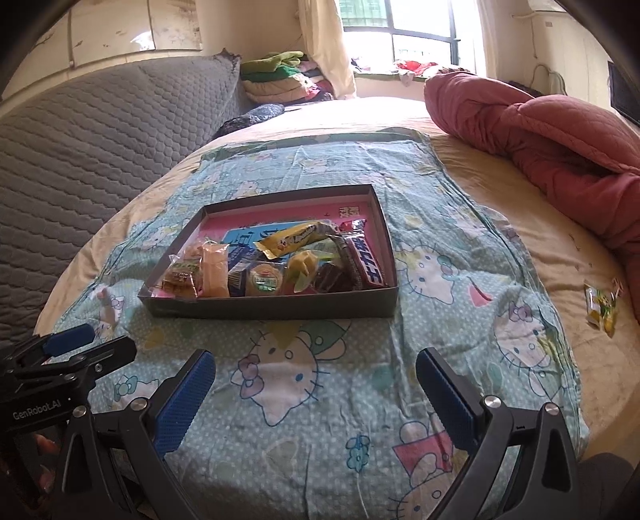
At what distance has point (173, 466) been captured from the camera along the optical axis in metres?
0.135

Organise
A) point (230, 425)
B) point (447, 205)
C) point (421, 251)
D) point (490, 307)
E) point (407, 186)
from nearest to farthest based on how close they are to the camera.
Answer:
point (230, 425) < point (490, 307) < point (421, 251) < point (447, 205) < point (407, 186)

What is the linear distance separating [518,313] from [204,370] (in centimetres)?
28.3

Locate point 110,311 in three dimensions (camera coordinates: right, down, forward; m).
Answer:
(-0.306, 0.046, 0.267)

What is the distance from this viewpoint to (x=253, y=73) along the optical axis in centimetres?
131.0

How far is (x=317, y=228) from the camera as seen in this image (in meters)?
0.295

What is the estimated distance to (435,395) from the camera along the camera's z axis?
8.6 centimetres

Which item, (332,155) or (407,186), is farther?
(332,155)

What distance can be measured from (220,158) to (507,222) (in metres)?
0.782

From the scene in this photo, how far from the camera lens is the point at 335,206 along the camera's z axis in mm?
377

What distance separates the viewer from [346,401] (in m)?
0.173

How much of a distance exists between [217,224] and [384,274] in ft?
0.970

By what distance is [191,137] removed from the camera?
0.902m

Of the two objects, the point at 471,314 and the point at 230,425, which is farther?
the point at 471,314

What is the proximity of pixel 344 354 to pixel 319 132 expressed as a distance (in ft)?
2.540

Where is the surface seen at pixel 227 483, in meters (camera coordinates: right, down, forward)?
(-0.068, 0.153, 0.128)

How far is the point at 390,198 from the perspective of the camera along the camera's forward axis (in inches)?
14.89

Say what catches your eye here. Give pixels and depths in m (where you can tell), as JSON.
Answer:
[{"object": "red quilt", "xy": [561, 131]}, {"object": "shallow box", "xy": [271, 308], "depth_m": 0.228}, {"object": "sheet", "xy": [539, 247]}]
